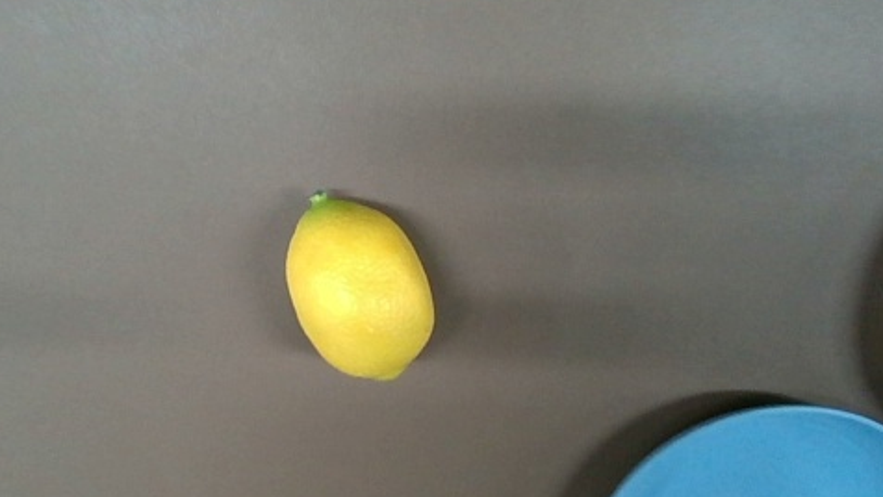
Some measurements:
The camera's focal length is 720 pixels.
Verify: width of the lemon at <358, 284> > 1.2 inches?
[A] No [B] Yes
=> B
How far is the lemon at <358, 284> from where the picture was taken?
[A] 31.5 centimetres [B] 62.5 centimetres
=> A
